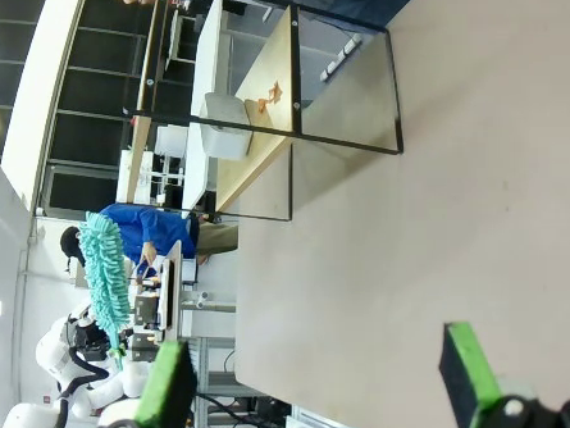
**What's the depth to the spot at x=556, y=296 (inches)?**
The spot at x=556, y=296 sits 14 inches from the camera.

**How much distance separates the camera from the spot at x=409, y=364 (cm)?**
From where the picture was taken, the spot at x=409, y=364 is about 55 centimeters away.

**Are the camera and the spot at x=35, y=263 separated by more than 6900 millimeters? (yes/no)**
no

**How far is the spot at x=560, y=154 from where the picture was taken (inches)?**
From the lens, the spot at x=560, y=154 is about 15 inches away.

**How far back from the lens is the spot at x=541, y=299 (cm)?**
Along the camera's viewing axis, the spot at x=541, y=299 is 38 centimeters out.

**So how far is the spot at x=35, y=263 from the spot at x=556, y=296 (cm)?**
The direct distance between the spot at x=35, y=263 and the spot at x=556, y=296 works out to 526 centimeters.

